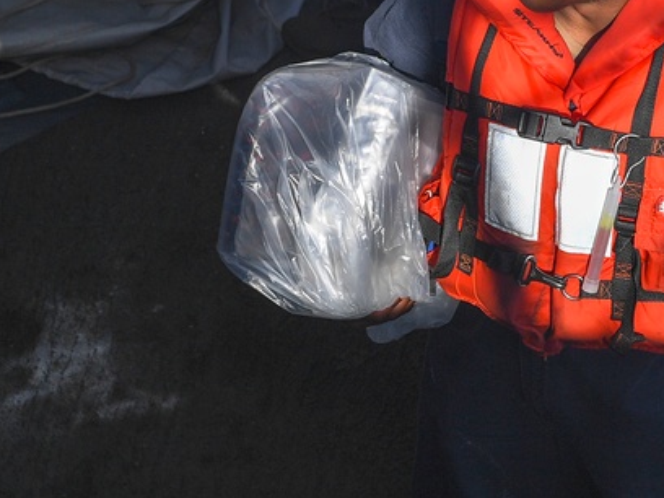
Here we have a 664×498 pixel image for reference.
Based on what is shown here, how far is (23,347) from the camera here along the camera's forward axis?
4.18 m

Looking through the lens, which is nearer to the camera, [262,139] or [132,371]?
[262,139]

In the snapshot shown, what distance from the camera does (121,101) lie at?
475 cm

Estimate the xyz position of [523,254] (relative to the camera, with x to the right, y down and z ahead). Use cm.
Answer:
(36, 1, 286)

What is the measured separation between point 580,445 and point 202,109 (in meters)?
2.12

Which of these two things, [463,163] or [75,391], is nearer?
[463,163]

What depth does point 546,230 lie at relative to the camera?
2.80 meters

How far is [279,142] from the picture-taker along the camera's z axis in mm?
3066

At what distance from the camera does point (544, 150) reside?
2723 millimetres

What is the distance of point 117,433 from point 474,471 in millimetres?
1238

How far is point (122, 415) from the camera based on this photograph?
404 centimetres

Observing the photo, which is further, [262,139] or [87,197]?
[87,197]

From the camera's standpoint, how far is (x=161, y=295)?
4304 mm

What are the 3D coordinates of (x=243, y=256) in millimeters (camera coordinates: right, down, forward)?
(-194, 16, 3189)

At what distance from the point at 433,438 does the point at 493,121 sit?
81 centimetres

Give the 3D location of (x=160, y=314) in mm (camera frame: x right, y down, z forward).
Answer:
(-504, 194, 4256)

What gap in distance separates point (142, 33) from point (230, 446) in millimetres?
1477

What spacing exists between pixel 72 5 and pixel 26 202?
69 centimetres

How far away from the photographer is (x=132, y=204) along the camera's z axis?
4.50 metres

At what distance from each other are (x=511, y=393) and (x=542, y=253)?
1.30ft

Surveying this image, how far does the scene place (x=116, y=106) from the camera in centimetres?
473
